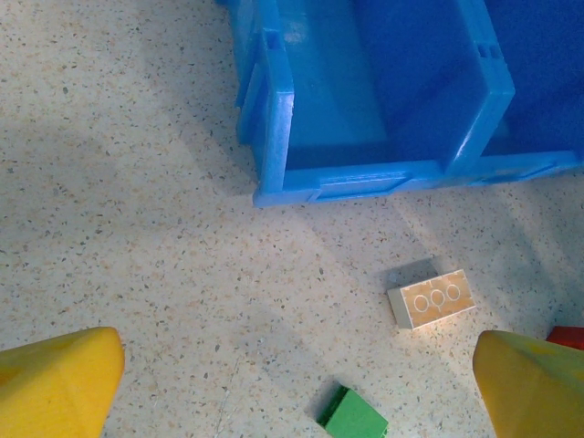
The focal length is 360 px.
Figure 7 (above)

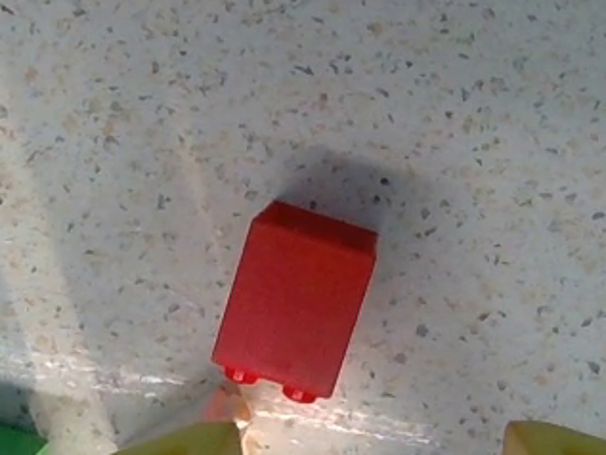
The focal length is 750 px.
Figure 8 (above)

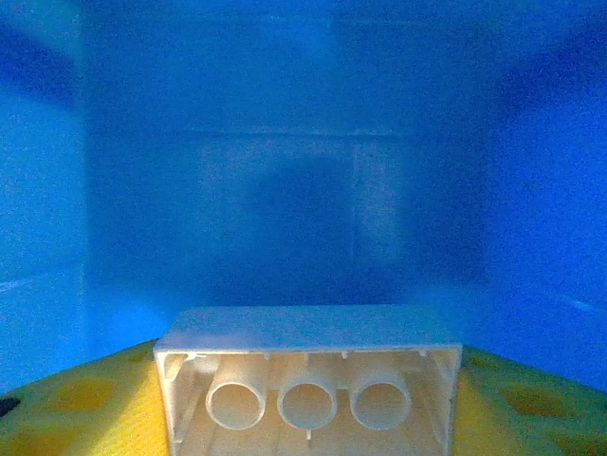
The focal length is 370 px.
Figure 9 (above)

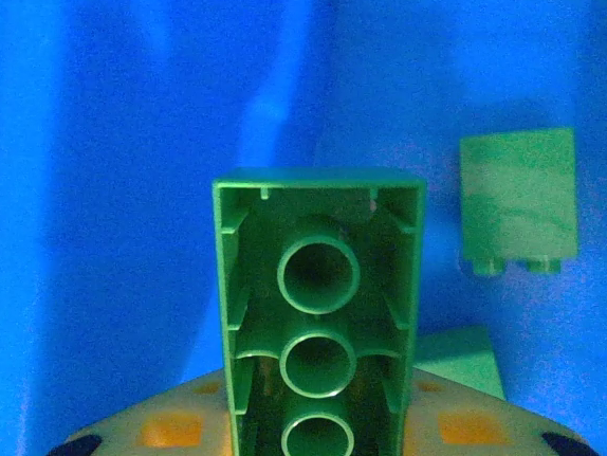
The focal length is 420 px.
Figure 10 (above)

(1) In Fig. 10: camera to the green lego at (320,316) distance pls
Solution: 73 millimetres
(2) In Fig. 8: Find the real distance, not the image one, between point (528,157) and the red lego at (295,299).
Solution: 76 millimetres
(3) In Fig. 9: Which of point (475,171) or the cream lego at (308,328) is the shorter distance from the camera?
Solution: The cream lego at (308,328)
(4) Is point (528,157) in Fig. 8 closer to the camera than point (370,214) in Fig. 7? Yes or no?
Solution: Yes
